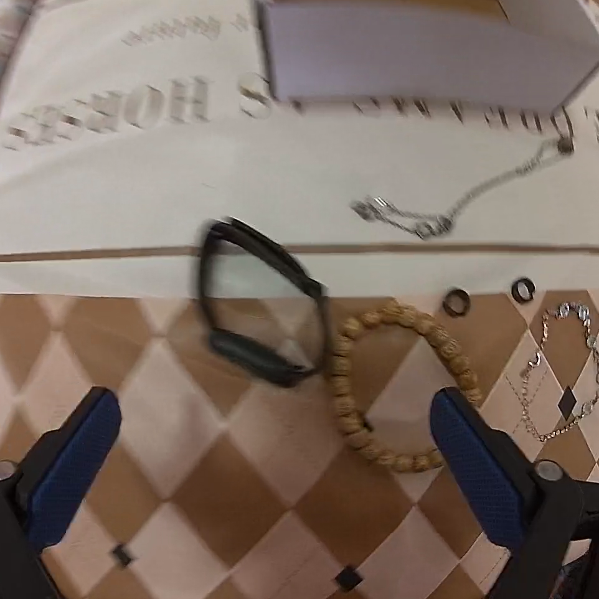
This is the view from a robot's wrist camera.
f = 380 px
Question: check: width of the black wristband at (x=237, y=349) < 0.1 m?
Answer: Yep

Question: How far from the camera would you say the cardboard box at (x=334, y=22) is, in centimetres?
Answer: That's 13.0 cm.

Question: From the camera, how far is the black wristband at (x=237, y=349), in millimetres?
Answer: It's 152 mm away.

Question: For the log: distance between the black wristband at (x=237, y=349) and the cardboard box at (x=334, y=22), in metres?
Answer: About 0.141 m apart.

